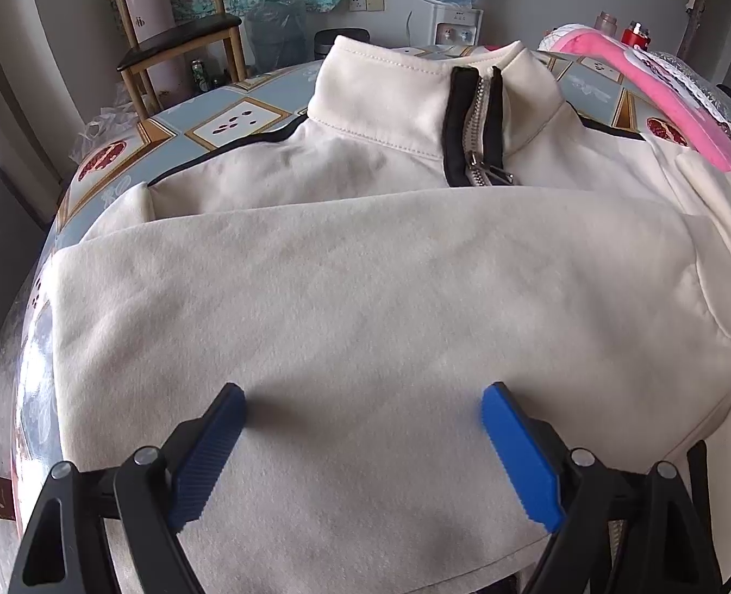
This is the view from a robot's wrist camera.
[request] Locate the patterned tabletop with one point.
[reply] (230, 121)
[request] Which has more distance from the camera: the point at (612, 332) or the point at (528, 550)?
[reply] The point at (612, 332)
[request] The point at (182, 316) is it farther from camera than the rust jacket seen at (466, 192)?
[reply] Rust jacket not visible
